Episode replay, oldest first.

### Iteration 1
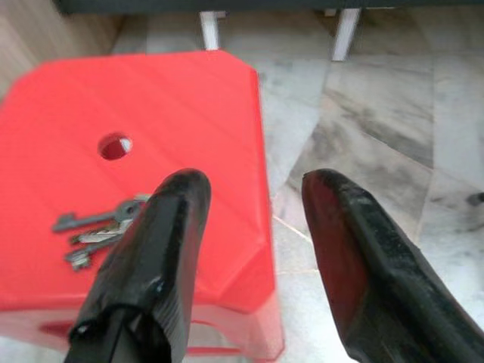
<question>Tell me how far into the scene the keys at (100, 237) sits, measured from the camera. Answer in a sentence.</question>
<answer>The depth at the keys at (100, 237) is 8.5 inches.</answer>
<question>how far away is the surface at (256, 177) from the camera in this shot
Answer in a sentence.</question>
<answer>The surface at (256, 177) lies at roughly 9.5 inches from the camera.</answer>
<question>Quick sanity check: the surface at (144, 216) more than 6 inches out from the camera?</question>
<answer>No.</answer>
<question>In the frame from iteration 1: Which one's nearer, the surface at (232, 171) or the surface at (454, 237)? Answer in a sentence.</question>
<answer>Of the surface at (232, 171) and the surface at (454, 237), nearest the camera position is the surface at (232, 171).</answer>

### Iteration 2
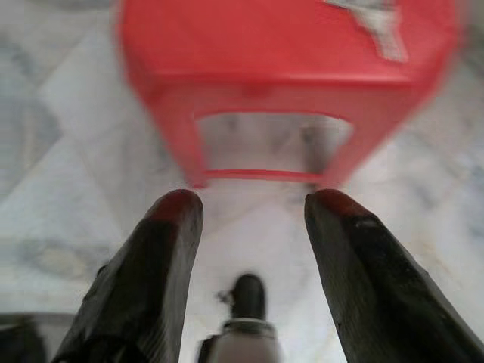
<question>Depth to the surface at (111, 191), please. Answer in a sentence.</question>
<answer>In this image, the depth of the surface at (111, 191) is roughly 26.6 inches.</answer>

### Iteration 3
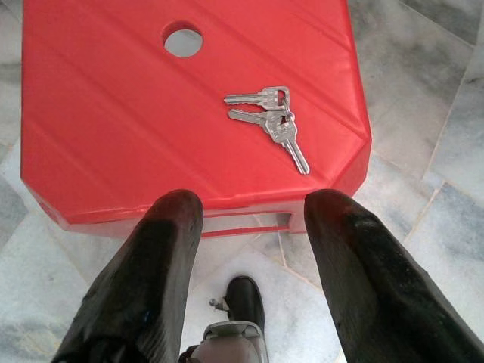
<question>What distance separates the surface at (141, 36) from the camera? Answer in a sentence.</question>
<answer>The surface at (141, 36) has a depth from the camera of 9.5 inches.</answer>
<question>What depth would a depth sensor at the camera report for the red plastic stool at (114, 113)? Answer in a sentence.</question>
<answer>The red plastic stool at (114, 113) sits 9.2 inches from the camera.</answer>
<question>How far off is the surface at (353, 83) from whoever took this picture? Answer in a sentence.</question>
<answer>The picture puts the surface at (353, 83) at a depth of 8.9 inches.</answer>
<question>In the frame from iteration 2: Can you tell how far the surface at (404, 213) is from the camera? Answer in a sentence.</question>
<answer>The camera sees the surface at (404, 213) at a depth of 25.6 inches.</answer>
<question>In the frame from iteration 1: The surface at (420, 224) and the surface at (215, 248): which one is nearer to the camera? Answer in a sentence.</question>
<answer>Of the two, the surface at (420, 224) and the surface at (215, 248), the one nearest the camera is the surface at (215, 248).</answer>
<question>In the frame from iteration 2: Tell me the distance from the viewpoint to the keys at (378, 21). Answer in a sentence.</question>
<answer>From where the picture was taken, the keys at (378, 21) are about 8.8 inches away.</answer>
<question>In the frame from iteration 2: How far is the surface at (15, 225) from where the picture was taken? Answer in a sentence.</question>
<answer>The distance between the lens and the surface at (15, 225) is 26.7 inches.</answer>
